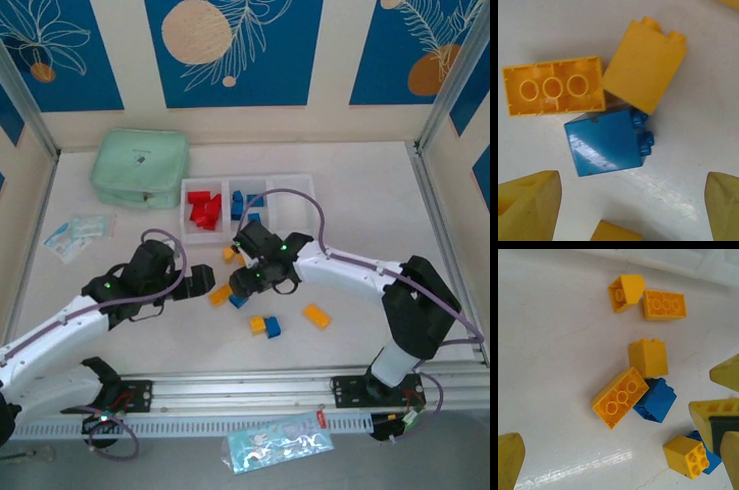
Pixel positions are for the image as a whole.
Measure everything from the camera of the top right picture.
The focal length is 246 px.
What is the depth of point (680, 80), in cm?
15.1
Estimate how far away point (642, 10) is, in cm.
15.0
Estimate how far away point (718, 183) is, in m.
0.08
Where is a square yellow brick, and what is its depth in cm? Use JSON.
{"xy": [644, 65], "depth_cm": 12.3}
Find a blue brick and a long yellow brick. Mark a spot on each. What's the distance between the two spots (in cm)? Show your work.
Blue brick: at (606, 142), depth ≈ 13.2 cm
Long yellow brick: at (553, 88), depth ≈ 14.8 cm
Offset across the image ≈ 4.5 cm
Depth offset = 14.8 - 13.2 = 1.6 cm
Straight-line distance = sqrt(offset across the image^2 + depth offset^2) = sqrt(4.5^2 + 1.6^2) = 4.8 cm
